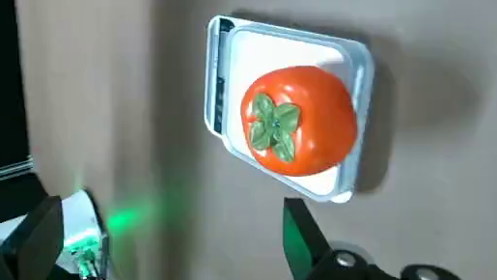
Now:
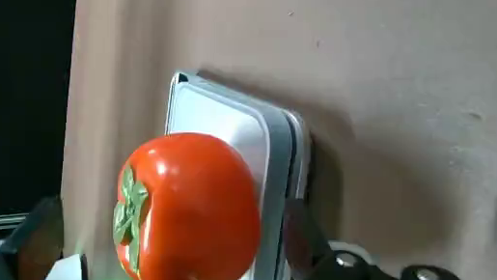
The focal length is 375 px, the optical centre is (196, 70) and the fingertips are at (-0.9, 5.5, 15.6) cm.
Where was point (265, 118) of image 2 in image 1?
[345, 48]
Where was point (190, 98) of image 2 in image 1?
[256, 38]
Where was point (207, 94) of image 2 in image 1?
[274, 34]
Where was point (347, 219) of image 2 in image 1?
[399, 110]
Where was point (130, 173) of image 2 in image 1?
[269, 99]
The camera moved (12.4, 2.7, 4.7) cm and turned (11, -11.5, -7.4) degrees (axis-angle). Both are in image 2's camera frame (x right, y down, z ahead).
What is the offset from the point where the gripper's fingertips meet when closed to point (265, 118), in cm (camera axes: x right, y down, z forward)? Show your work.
In image 1: (345, 48)
Lens distortion: small
Without the rotation = (345, 48) rotated by (-11, 11.5, 7.4) degrees = (441, 149)
Shift in x = 441 − 265 = 176 px
Pixels from centre = 441 − 196 = 245 px
Depth = (focal length × move right − pixels from centre × move ahead) ÷ shift = (375 × 12.4 − 245 × 4.7) ÷ 176 = (4650 − 1151.5) ÷ 176 = 3498.5 ÷ 176 = 19.9 cm
Right of the camera = (x − centre x) × depth ÷ focal length = (265 − 196) × 19.9 ÷ 375 = 3.7 cm
Down from the camera = (y − centre y) × depth ÷ focal length = (118 − 70) × 19.9 ÷ 375 = 2.5 cm
From the fingertips = (right, down, depth) − fingertips = (3.7, 2.5, 19.9) − (-0.9, 5.5, 15.6) = (4.6, -3.0, 4.3) cm
Between the fingers? no
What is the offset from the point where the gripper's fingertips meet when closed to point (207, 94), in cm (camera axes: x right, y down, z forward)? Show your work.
In image 1: (274, 34)
Lens distortion: small
Without the rotation = (274, 34) rotated by (-11, 11.5, 7.4) degrees = (357, 122)
Shift in x = 357 − 207 = 150 px
Pixels from centre = 357 − 196 = 161 px
Depth = (focal length × move right − pixels from centre × move ahead) ÷ shift = (375 × 12.4 − 161 × 4.7) ÷ 150 = (4650 − 756.7) ÷ 150 = 3893.3 ÷ 150 = 26.0 cm
Right of the camera = (x − centre x) × depth ÷ focal length = (207 − 196) × 26.0 ÷ 375 = 0.8 cm
Down from the camera = (y − centre y) × depth ÷ focal length = (94 − 70) × 26.0 ÷ 375 = 1.7 cm
From the fingertips = (right, down, depth) − fingertips = (0.8, 1.7, 26.0) − (-0.9, 5.5, 15.6) = (1.7, -3.8, 10.4) cm
Between the fingers? no
